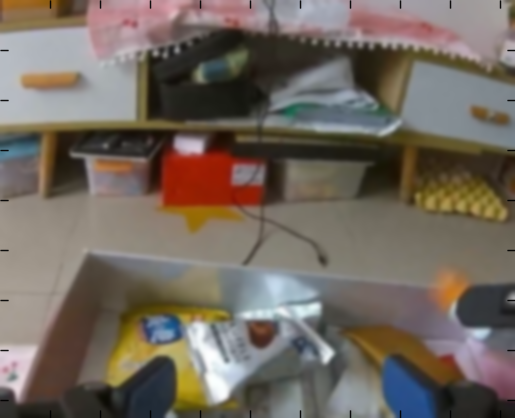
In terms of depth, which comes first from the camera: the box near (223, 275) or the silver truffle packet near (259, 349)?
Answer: silver truffle packet
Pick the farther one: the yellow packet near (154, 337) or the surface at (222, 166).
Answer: surface at (222, 166)
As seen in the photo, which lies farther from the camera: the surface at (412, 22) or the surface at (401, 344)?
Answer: surface at (412, 22)
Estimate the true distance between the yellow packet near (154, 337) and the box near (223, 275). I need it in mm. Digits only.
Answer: 54
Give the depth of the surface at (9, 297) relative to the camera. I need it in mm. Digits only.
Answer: 683
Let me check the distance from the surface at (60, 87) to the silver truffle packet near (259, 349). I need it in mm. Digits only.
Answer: 782
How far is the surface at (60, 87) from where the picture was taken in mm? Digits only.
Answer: 793
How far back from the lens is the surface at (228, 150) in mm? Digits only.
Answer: 938
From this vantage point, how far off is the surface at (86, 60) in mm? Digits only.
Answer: 774
